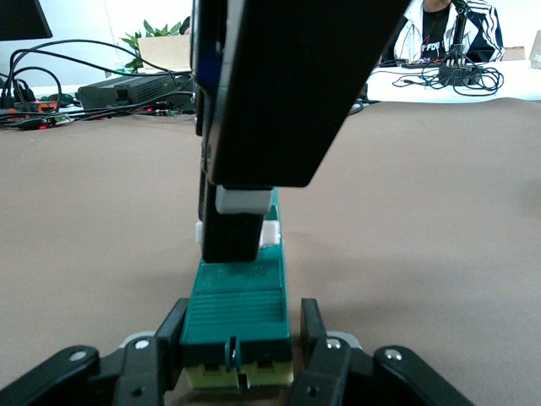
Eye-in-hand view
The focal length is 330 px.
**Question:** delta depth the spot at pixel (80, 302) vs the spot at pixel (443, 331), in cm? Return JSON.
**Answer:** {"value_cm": 3.1}

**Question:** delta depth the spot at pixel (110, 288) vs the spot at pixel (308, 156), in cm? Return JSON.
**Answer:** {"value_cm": 9.2}

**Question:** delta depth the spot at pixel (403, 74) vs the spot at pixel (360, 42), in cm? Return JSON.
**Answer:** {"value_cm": 89.5}

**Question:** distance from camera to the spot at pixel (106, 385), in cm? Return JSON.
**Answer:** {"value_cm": 10.3}

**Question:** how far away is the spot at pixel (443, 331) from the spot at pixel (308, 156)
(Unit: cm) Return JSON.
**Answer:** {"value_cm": 11.6}

